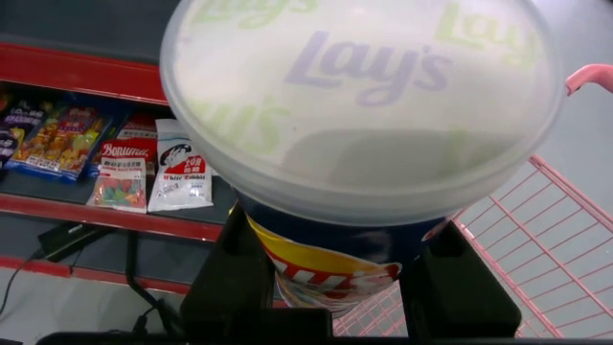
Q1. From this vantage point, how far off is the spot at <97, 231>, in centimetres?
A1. 103.7 cm.

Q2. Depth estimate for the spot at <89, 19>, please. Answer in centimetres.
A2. 36.3 cm.

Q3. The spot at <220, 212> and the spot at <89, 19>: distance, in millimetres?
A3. 426 mm.

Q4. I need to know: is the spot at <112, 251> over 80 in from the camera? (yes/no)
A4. No.

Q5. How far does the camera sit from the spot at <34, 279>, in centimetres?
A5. 104.7 cm.

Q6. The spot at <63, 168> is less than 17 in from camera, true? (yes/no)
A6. No.

